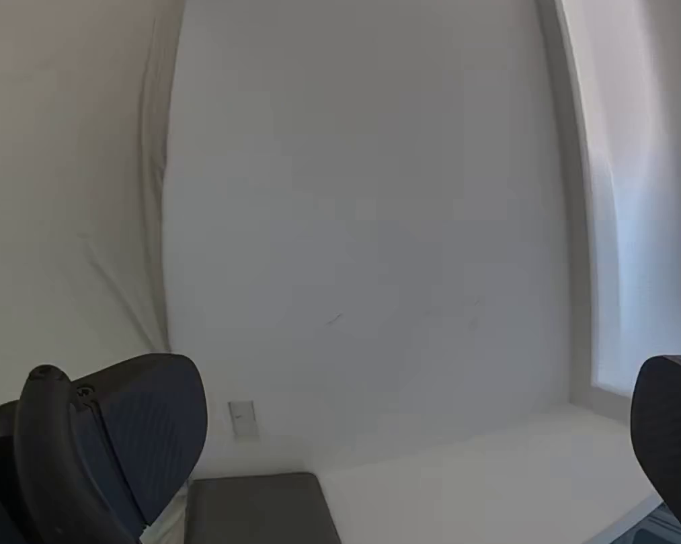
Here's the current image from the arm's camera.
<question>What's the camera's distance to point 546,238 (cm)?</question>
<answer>178 cm</answer>
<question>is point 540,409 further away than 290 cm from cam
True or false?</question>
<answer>False</answer>
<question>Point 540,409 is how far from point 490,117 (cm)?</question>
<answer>159 cm</answer>
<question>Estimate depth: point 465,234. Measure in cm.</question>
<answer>165 cm</answer>
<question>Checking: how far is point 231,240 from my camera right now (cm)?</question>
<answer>142 cm</answer>
